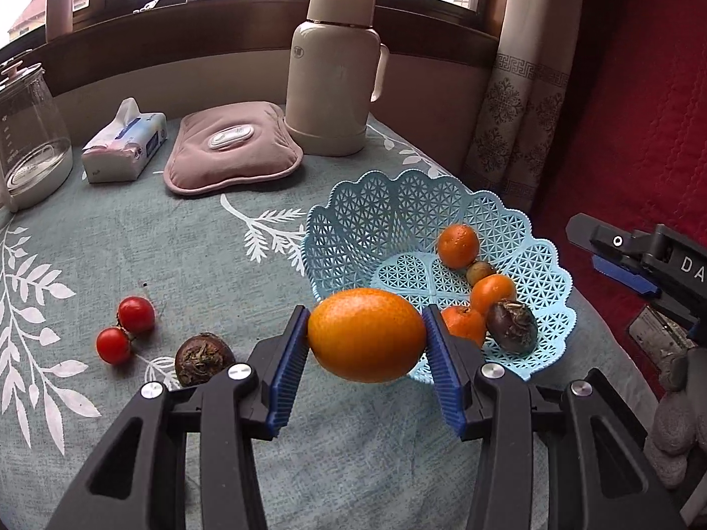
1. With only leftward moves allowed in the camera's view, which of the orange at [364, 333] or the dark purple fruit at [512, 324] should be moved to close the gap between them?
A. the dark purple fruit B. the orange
A.
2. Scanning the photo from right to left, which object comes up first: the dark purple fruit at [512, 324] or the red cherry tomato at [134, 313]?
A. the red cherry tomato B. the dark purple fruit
B.
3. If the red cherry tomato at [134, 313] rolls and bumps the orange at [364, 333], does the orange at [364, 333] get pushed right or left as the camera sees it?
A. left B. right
B.
